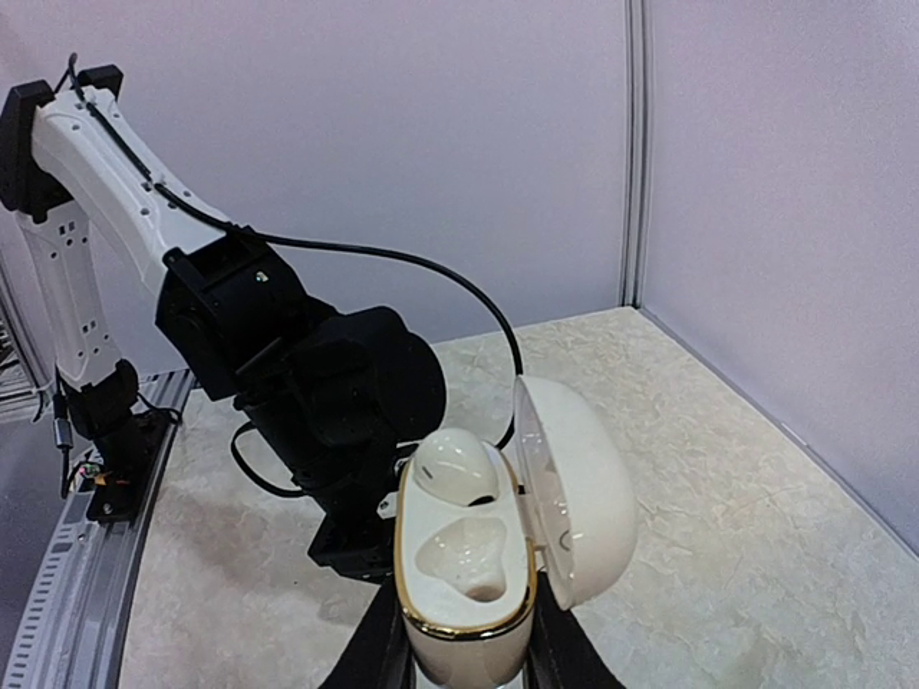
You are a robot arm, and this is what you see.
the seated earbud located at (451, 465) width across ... 0.015 meters
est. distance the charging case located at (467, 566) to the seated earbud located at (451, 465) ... 0.019 meters
